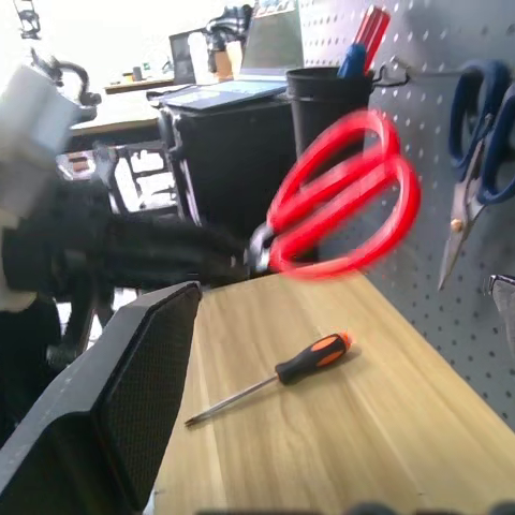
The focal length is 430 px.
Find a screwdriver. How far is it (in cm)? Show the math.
Pixel: (330, 348)
Endpoints: (186, 421), (350, 339)
Span in the image = sqrt((350 - 186)^2 + (421 - 339)^2) = 183 px
Physical span ≈ 17.2 cm
Distance from the camera = focal length * physical span / span in the image = 430 * 17.2 / 183 = 40.4 cm
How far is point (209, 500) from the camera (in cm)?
31.0
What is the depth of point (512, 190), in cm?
24.3
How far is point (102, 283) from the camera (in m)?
0.205
